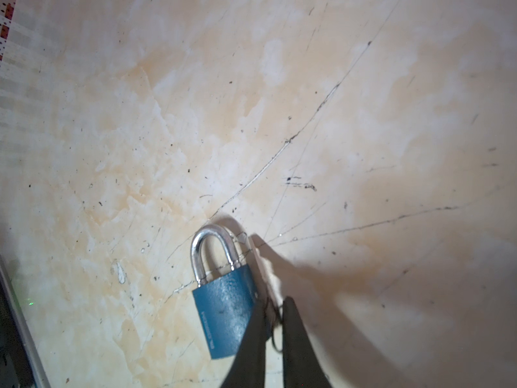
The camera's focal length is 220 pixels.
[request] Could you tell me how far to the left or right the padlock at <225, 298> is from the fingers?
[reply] 22 millimetres left
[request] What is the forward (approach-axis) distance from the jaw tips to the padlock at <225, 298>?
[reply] about 13 millimetres
